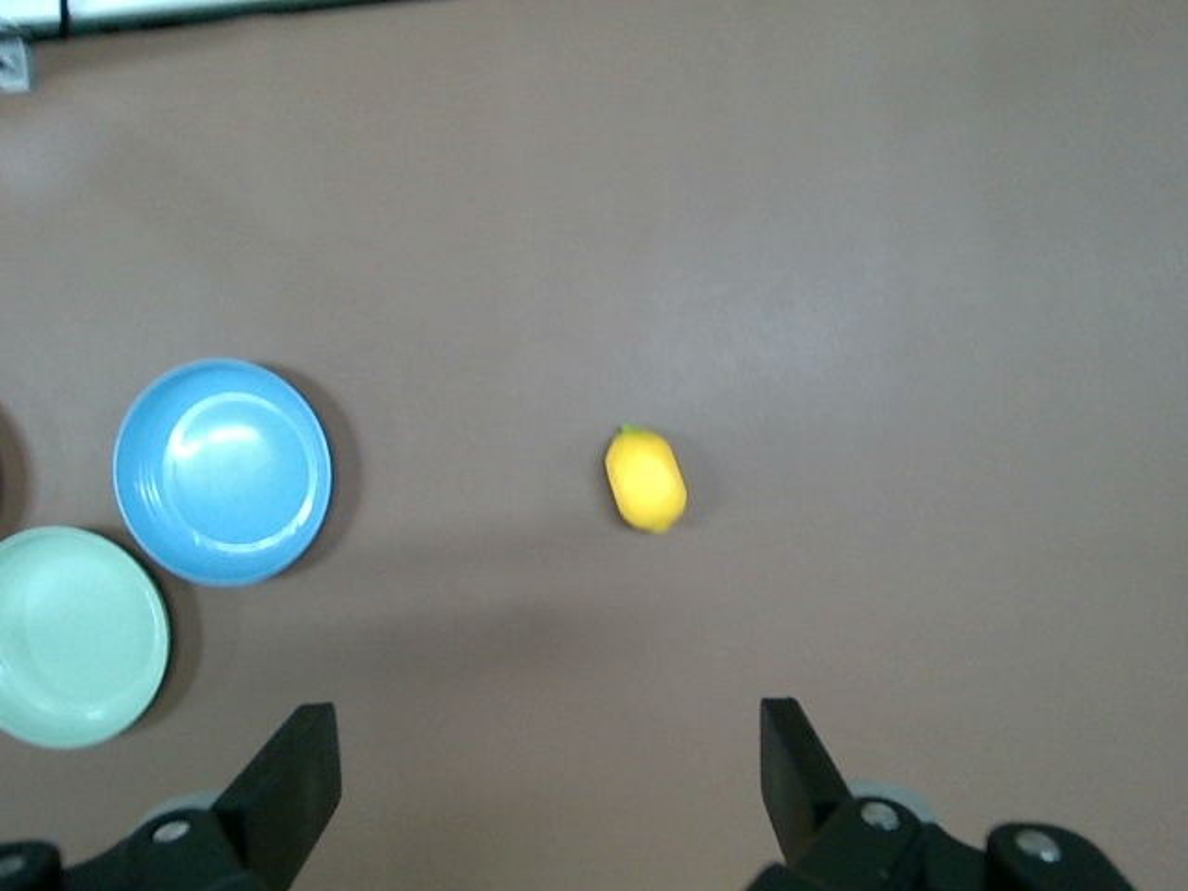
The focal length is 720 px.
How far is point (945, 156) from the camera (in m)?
0.603
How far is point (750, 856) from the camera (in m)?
0.636
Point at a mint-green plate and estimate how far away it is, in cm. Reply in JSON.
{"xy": [84, 622], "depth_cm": 64.9}
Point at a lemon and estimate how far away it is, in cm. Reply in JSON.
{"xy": [645, 477], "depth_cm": 56.7}
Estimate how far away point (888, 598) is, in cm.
62.0
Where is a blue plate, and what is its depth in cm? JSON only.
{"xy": [219, 474], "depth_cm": 63.8}
